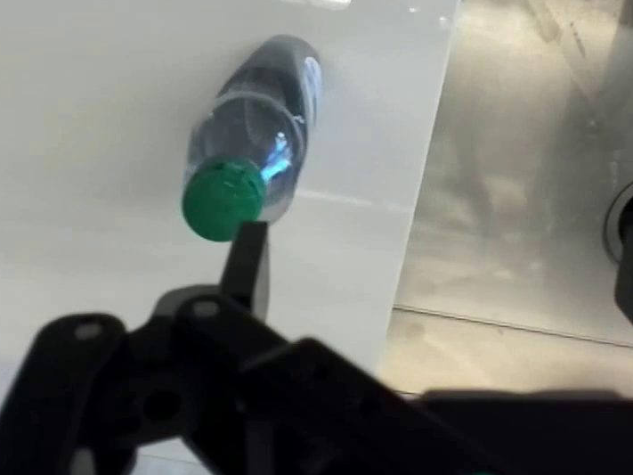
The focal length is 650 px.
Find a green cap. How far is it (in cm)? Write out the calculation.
Position in the image: (225, 191)
Edge pixels: (188, 224), (257, 169)
Span in pixels = √((257 - 188)² + (224 - 169)²) = 88 px
Physical span ≈ 3.7 cm
Distance from the camera = focal length · physical span / span in pixels = 650 · 3.7 / 88 = 27.3 cm
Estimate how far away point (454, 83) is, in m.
0.621
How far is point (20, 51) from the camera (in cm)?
45.3
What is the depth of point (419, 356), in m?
0.710
